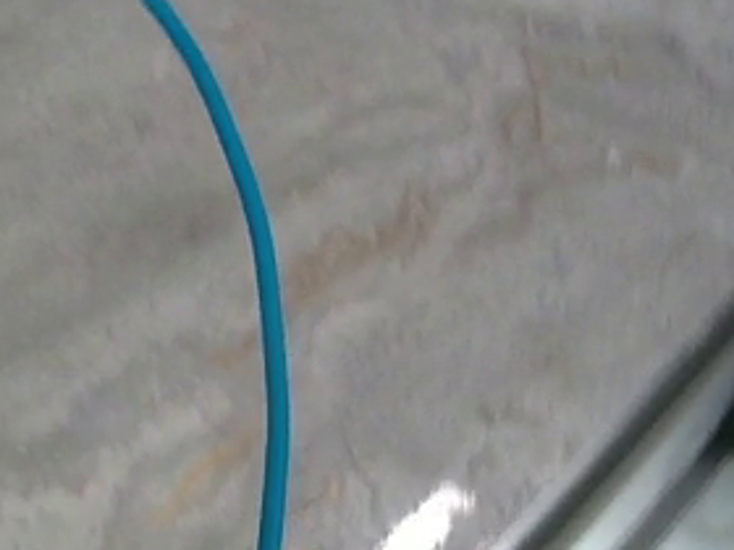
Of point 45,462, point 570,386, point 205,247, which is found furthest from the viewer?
point 570,386

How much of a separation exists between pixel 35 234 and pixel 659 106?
0.193m

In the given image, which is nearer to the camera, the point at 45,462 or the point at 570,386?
the point at 45,462

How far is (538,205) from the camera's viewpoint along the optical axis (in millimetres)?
299

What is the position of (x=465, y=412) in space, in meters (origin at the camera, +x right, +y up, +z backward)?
(0.025, -0.036, -0.274)

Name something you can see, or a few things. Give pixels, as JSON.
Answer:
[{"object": "blue cable", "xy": [229, 140]}]

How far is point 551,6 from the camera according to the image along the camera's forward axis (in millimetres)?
318

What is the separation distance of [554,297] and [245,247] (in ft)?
0.295

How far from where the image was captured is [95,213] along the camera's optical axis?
24.7 centimetres

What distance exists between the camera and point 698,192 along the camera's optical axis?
323 mm

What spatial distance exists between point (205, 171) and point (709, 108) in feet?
0.544

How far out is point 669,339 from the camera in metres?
0.306

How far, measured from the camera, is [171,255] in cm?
25.2

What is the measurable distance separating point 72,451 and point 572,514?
0.434 feet

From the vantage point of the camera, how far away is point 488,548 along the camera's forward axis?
0.268 metres

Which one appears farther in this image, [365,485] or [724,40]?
[724,40]

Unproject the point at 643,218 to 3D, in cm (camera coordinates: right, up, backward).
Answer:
(8.0, 1.7, -31.3)

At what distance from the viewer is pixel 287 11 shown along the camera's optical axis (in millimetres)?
282
